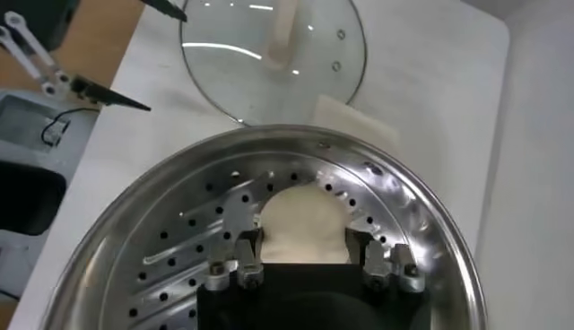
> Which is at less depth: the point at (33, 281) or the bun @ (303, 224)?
the bun @ (303, 224)
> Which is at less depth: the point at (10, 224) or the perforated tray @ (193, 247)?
the perforated tray @ (193, 247)
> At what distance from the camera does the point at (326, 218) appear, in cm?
22.8 cm
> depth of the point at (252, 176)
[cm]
27.5 cm
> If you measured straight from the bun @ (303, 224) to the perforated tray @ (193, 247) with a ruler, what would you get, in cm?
10.9 cm
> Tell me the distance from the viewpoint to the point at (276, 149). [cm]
27.2 cm
